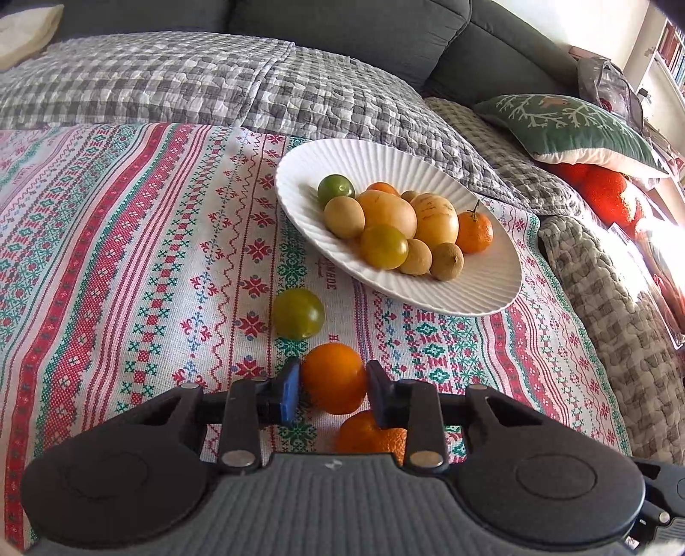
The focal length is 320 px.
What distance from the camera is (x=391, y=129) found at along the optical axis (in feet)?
1.128

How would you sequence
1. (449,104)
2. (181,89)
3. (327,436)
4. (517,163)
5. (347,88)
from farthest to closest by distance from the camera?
(449,104), (517,163), (347,88), (181,89), (327,436)

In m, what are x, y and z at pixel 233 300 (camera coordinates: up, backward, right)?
(-0.004, -0.181, -0.059)

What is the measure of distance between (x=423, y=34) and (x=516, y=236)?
0.632 metres

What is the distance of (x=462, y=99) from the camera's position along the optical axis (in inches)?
27.50

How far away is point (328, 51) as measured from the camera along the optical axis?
0.620m

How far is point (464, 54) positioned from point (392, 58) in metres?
0.213

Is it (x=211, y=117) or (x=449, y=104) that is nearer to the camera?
(x=211, y=117)

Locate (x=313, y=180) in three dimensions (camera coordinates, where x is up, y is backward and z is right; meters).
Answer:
(0.089, -0.242, -0.015)

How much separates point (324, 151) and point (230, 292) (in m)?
0.158

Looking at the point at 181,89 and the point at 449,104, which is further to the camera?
the point at 449,104

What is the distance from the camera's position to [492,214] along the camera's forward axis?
0.918ft

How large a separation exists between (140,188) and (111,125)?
13.4 centimetres

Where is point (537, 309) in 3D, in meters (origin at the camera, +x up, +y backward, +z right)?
(-0.016, -0.259, 0.194)

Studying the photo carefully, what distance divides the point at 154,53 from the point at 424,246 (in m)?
0.436

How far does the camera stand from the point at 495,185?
0.358m

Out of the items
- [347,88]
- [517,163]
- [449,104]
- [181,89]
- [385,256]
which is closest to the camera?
[385,256]

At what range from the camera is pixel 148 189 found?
216 mm

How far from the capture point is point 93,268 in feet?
0.506

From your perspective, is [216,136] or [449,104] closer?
[216,136]

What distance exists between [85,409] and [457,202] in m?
0.334

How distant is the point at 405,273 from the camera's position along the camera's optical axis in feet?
0.701

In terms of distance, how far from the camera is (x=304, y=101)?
31.9cm
